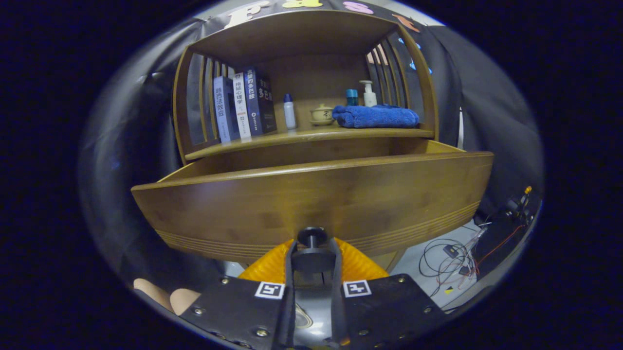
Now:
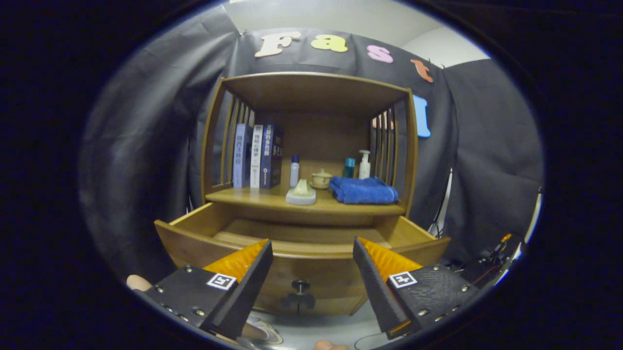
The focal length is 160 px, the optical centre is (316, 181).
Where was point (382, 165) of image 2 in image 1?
[390, 93]
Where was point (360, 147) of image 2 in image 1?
[360, 79]
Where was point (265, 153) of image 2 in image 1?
[251, 97]
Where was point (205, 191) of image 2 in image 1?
[186, 150]
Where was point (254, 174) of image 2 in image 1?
[242, 122]
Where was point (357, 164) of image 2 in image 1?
[360, 94]
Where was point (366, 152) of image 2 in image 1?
[368, 82]
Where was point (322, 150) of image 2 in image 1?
[317, 88]
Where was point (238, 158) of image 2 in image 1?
[221, 110]
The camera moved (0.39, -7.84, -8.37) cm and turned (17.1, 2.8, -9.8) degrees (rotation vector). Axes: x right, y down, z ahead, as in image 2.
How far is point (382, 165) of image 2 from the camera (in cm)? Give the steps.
Match in image 1: (390, 93)
Lens distortion: too large to triangulate
Depth by eye ≈ 53.8 cm
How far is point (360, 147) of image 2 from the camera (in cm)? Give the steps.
Match in image 1: (360, 79)
Lens distortion: too large to triangulate
Depth by eye ≈ 69.0 cm
